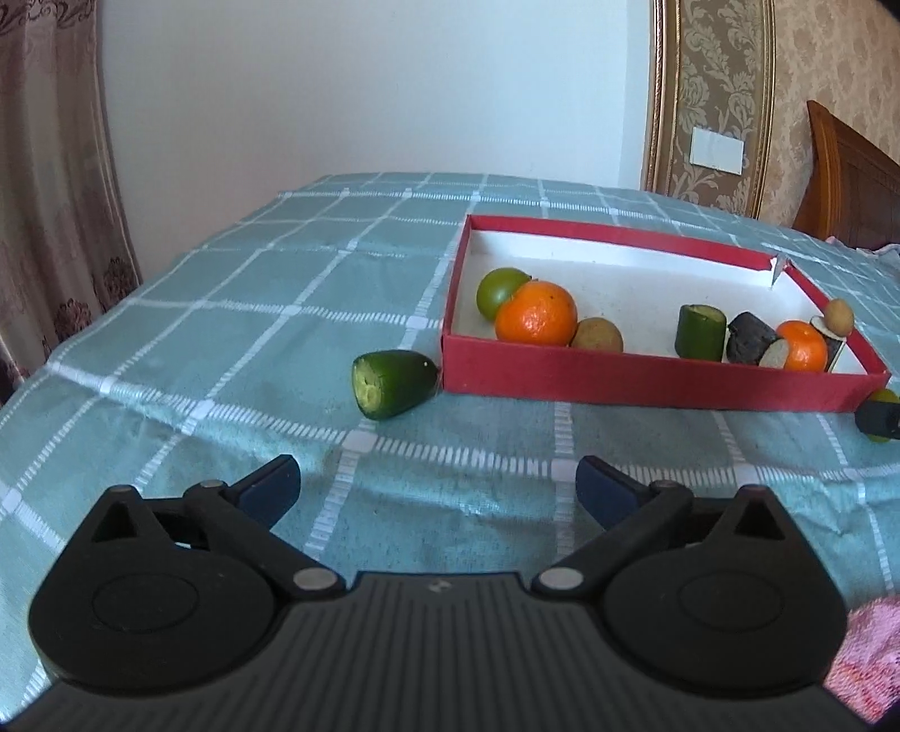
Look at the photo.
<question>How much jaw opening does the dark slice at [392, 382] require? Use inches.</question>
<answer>1.1 inches or so.</answer>
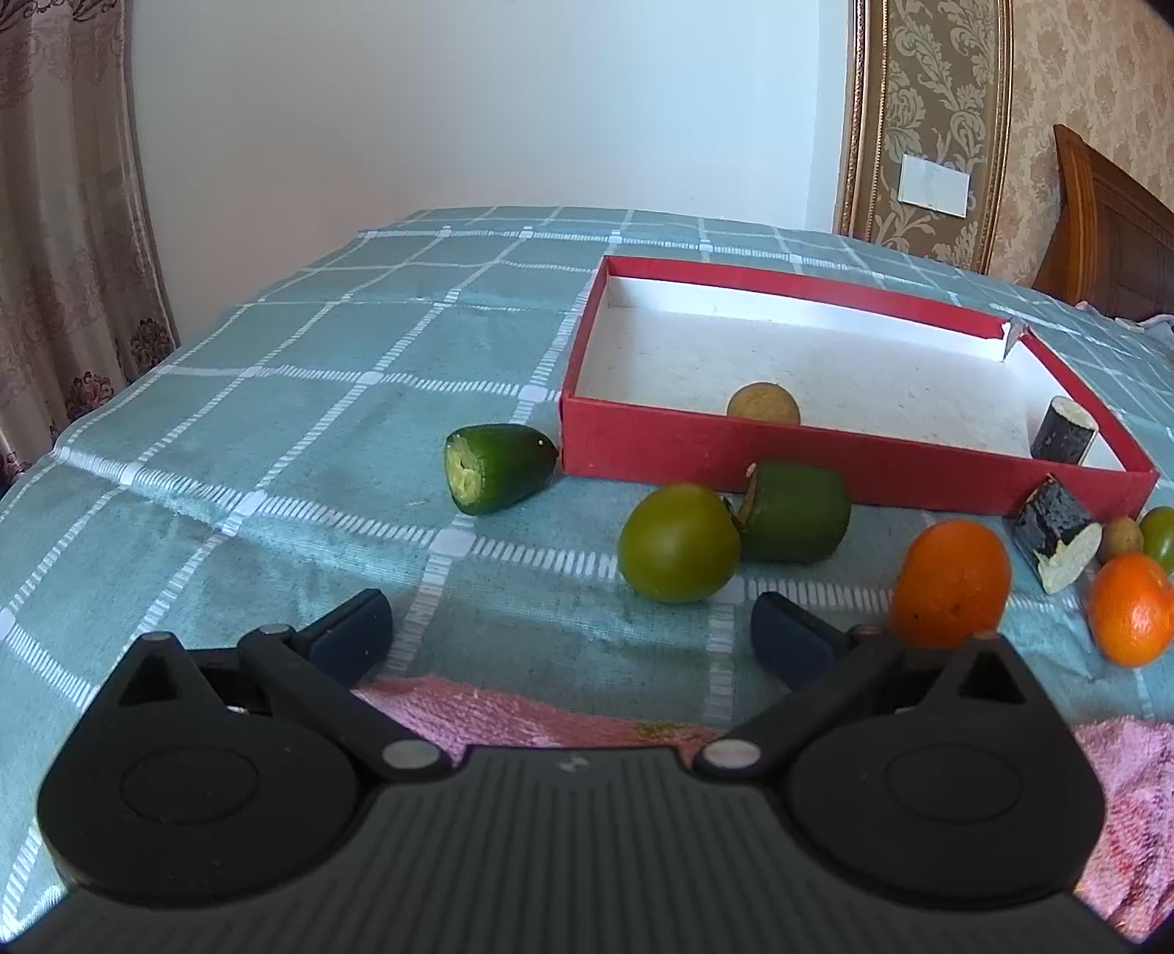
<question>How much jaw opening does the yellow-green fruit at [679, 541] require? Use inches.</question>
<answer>1.4 inches or so.</answer>
